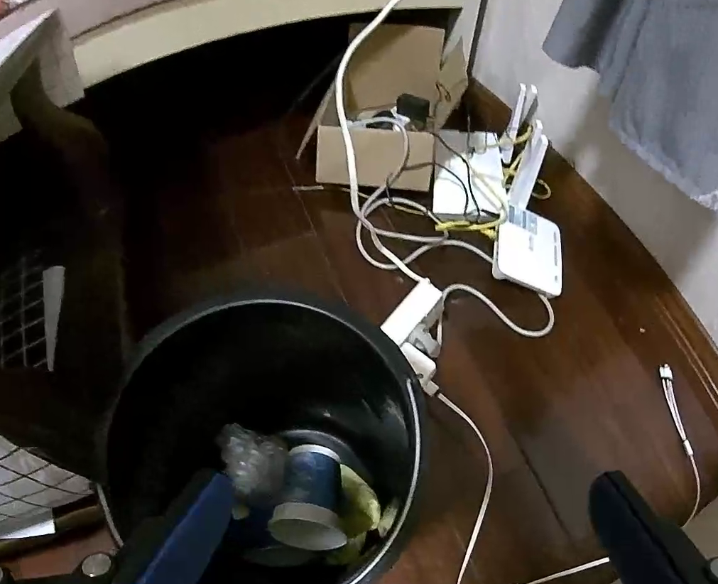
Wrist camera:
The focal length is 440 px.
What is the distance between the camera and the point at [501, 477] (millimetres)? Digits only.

467

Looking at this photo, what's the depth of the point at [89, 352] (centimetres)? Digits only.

48.2

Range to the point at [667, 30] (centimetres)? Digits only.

26.7

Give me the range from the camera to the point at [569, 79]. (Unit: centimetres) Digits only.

61.9

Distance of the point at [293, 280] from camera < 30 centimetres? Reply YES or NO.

NO.

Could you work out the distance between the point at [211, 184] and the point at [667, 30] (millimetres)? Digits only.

748

